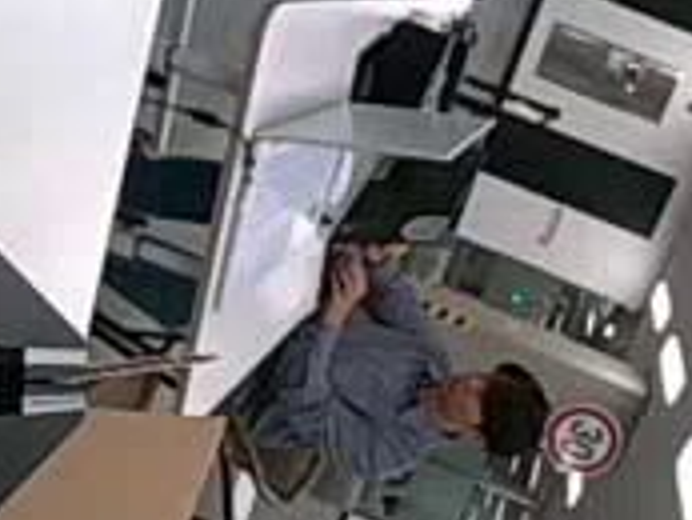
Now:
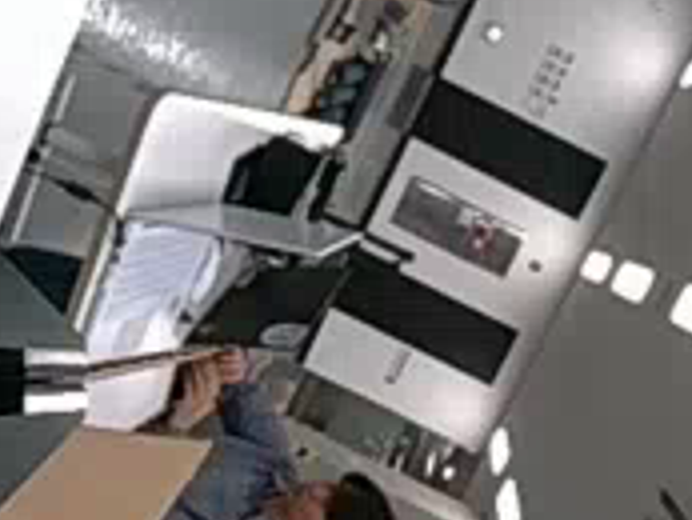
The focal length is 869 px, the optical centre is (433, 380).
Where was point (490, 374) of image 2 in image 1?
[648, 227]
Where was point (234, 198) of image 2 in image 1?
[361, 94]
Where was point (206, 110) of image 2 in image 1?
[323, 9]
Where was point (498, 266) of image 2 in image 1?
[652, 110]
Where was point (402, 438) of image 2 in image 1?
[560, 297]
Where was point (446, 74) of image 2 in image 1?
out of view
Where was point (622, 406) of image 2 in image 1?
out of view
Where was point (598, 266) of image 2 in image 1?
out of view
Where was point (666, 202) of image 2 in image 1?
out of view
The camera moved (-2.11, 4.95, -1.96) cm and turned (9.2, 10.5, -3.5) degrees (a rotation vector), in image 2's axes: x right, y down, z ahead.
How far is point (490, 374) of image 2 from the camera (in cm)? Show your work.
In image 1: (648, 227)
Lens distortion: small
With the camera's turn undone = (648, 227) rotated by (-9.2, -10.5, 3.5) degrees = (487, 379)
Parallax in y = 379 − 374 = 5 px, too small to triangulate
Depth by eye ≈ 1064.5 cm
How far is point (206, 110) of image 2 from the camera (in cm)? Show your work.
In image 1: (323, 9)
Lens distortion: small
With the camera's turn undone = (323, 9) rotated by (-9.2, -10.5, 3.5) degrees = (185, 144)
Parallax in y = 144 − 110 = 34 px
Pixels from centre = 144 − 380 = -236 px
Depth = (focal length × move down − pixels from centre × move ahead) ÷ parallax = (869 × 4.95 − (-236) × (-1.96)) ÷ 34 = (4301.55 − 462.56) ÷ 34 = 3838.99 ÷ 34 = 112.9 cm
